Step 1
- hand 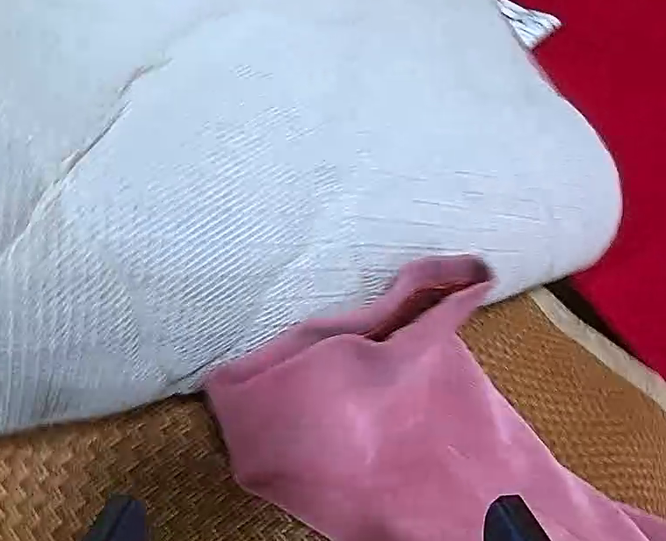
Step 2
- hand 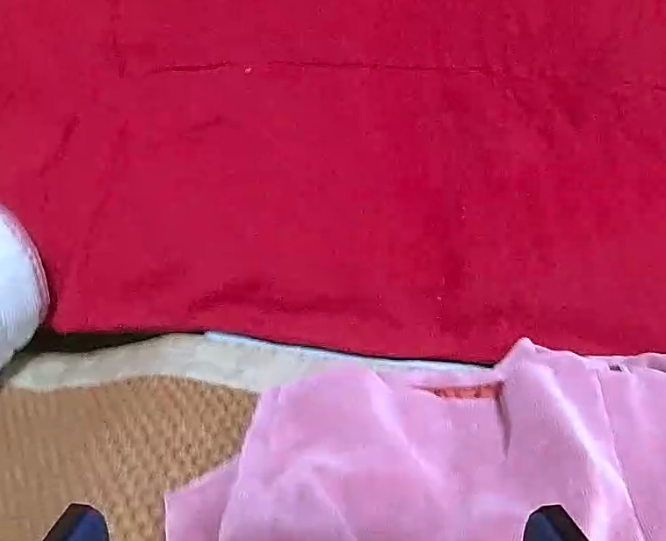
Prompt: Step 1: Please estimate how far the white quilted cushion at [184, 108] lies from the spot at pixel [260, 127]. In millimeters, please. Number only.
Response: 34

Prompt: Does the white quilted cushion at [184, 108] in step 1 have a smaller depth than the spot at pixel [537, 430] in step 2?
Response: Yes.

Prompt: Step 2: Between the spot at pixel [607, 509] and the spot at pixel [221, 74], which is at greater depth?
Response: spot at pixel [221, 74]

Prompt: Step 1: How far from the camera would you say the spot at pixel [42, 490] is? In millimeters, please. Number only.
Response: 163

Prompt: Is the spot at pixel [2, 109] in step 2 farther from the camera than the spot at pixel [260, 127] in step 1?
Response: Yes.

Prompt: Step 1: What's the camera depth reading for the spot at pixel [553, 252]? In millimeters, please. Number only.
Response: 376

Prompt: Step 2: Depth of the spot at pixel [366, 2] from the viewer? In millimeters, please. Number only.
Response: 503

